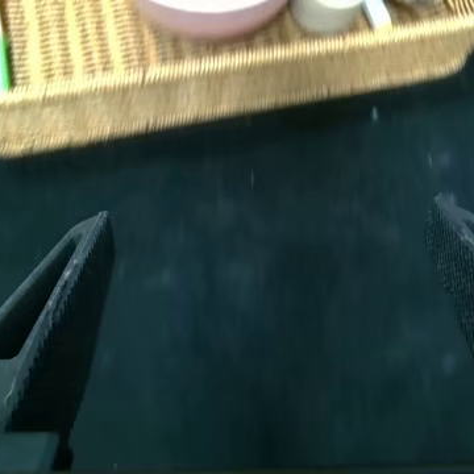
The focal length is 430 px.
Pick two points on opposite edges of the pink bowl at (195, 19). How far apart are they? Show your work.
Physical size ≈ 8.4 cm
Edges: (149, 19), (271, 19)
Apparent size = 271 − 149 = 122 px
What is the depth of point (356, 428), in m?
0.284
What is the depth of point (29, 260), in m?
0.297
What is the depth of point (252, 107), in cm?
33.0
